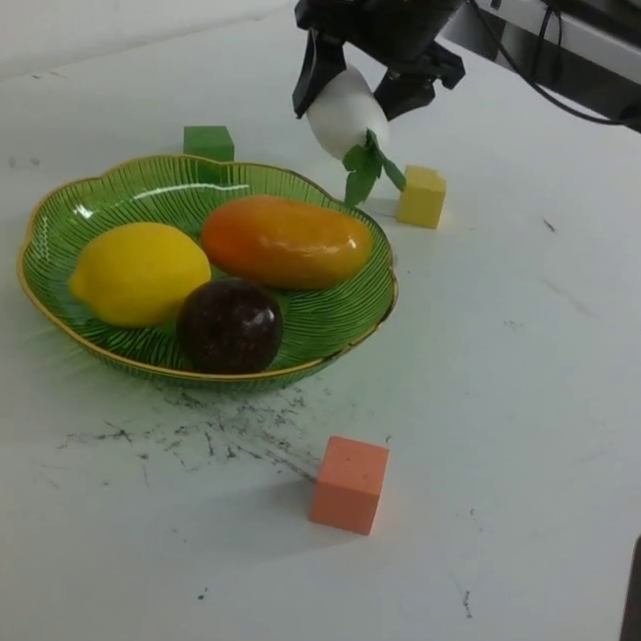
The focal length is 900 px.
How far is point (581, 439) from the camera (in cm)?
56.4
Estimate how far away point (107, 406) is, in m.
0.527
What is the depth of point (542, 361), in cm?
61.6
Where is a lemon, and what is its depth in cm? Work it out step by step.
Position in the image: (140, 263)
Endpoints: (98, 319), (177, 229)
Apparent size = √((177 - 98)² + (319 - 229)²) = 120 px
Physical size ≈ 7.3 cm
Distance = focal length × physical size / apparent size = 900 × 7.3 / 120 = 54.8 cm
